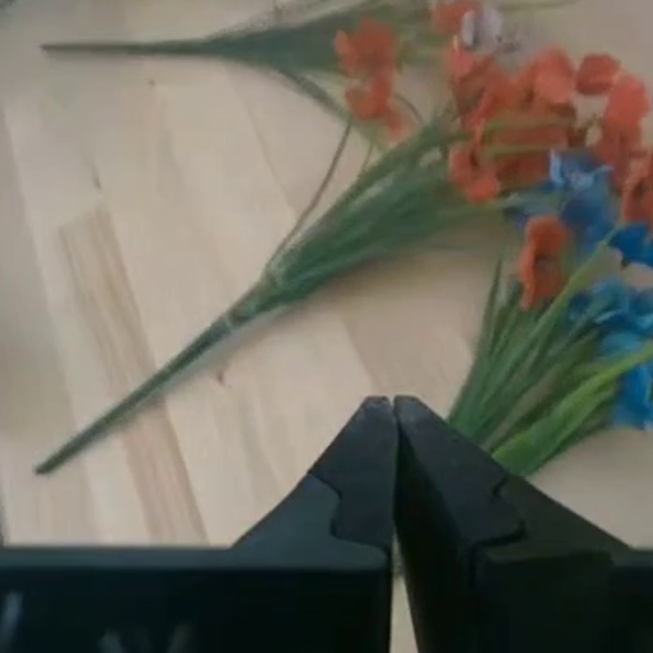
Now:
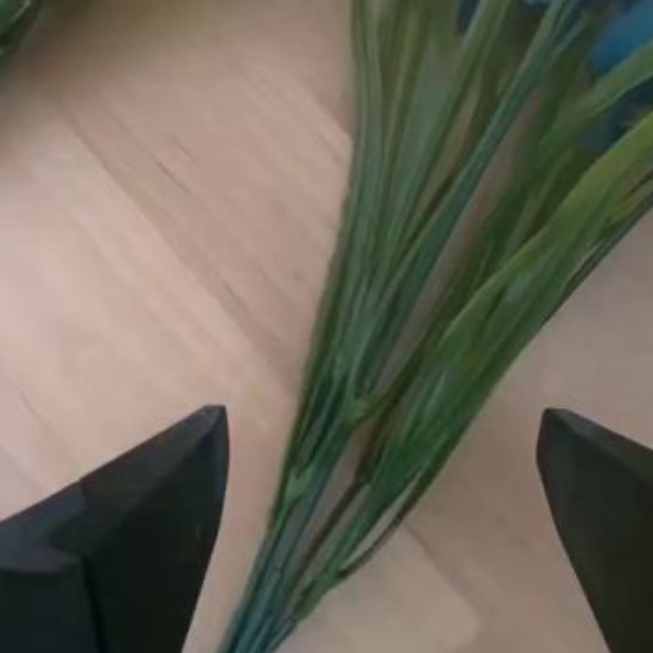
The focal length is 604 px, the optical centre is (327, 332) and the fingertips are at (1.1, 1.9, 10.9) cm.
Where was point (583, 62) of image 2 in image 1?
[592, 354]
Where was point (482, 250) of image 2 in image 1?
[522, 425]
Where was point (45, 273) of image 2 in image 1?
[309, 382]
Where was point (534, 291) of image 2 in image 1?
[540, 443]
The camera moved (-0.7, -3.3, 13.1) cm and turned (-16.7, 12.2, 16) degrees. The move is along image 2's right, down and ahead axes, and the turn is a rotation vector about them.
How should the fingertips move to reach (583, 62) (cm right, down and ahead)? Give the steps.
In image 1: (592, 354)
Lens distortion: small
Without the rotation = (592, 354) rotated by (16.7, -12.2, -16) degrees = (431, 124)
Parallax in x = 431 - 583 = -152 px
Pixels from centre = 431 - 327 = 104 px
Depth = (focal length * move right - pixels from centre * move ahead) / parallax = (604 * (-0.7) - 104 * 13.1) / (-152) = (-422.8 - 1362.4) / (-152) = -1785.2 / (-152) = 11.7 cm
Right of the camera = (x - centre x) * depth / focal length = (583 - 327) * 11.7 / 604 = 5.0 cm
Down from the camera = (y - centre y) * depth / focal length = (62 - 332) * 11.7 / 604 = -5.2 cm
Offset = (right, down, depth) - fingertips = (5.0, -5.2, 11.7) - (1.1, 1.9, 10.9) = (3.9, -7.1, 0.8) cm
Would closing now pinch that exact spot? no
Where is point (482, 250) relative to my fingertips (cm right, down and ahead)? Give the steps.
In image 1: (522, 425)
Lens distortion: small
Without the rotation = (522, 425) rotated by (16.7, -12.2, -16) degrees = (382, 211)
Parallax in x = 382 - 482 = -100 px
Pixels from centre = 382 - 327 = 55 px
Depth = (focal length * move right - pixels from centre * move ahead) / parallax = (604 * (-0.7) - 55 * 13.1) / (-100) = (-422.8 - 720.5) / (-100) = -1143.3 / (-100) = 11.4 cm
Right of the camera = (x - centre x) * depth / focal length = (482 - 327) * 11.4 / 604 = 2.9 cm
Down from the camera = (y - centre y) * depth / focal length = (250 - 332) * 11.4 / 604 = -1.5 cm
Offset = (right, down, depth) - fingertips = (2.9, -1.5, 11.4) - (1.1, 1.9, 10.9) = (1.8, -3.4, 0.5) cm
Would closing now pinch that exact spot? no
